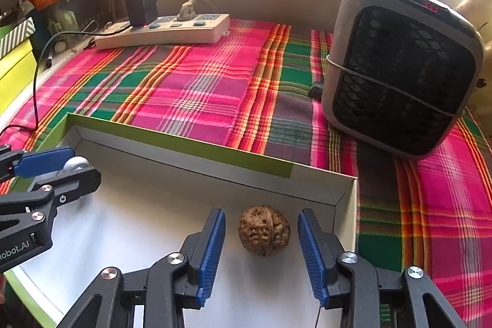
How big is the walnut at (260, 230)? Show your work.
True size ≈ 2.8 cm
Opposite edges: (238, 230), (289, 230)
Apparent size = 289 − 238 = 51 px
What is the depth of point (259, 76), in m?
0.25
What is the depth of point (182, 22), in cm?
30.1
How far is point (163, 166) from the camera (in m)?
0.16
